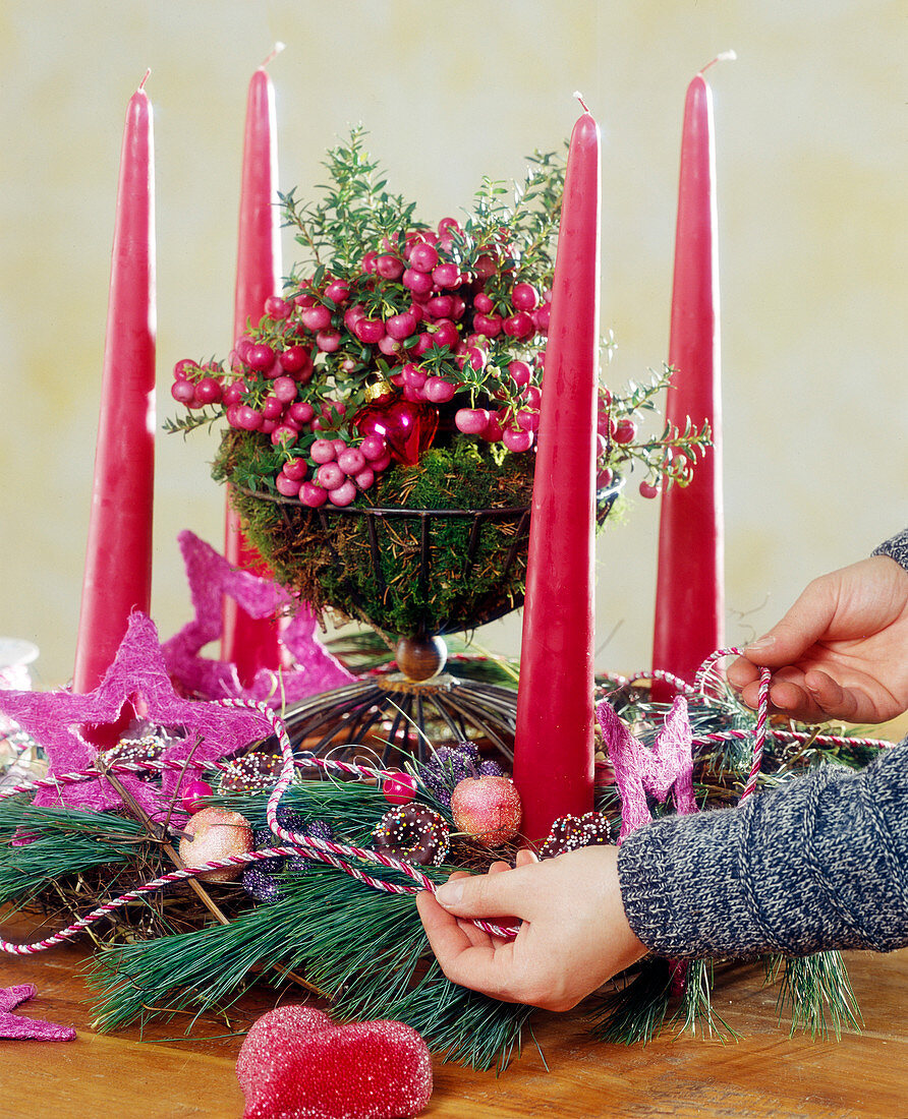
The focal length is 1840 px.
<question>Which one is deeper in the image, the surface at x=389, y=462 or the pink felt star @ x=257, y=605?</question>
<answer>the pink felt star @ x=257, y=605</answer>
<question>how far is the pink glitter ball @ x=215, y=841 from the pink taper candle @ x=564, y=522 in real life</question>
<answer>~0.174 m</answer>
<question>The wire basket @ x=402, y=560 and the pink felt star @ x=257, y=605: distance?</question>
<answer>~0.132 m</answer>
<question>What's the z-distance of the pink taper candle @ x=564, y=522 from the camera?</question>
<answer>~0.681 m</answer>
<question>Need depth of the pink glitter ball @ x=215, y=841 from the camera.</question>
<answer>~0.675 m</answer>
